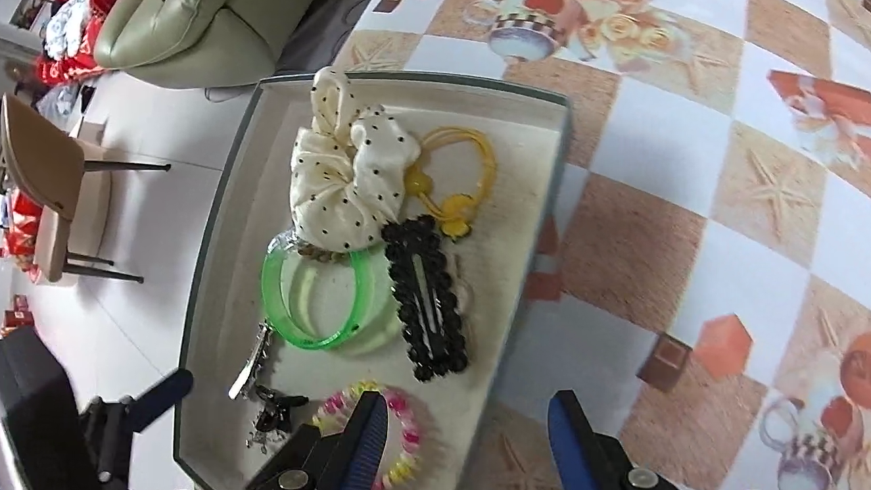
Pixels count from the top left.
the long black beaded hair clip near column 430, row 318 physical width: 3 cm.
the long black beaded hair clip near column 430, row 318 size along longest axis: 8 cm.
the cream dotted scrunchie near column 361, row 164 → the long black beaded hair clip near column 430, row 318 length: 8 cm.
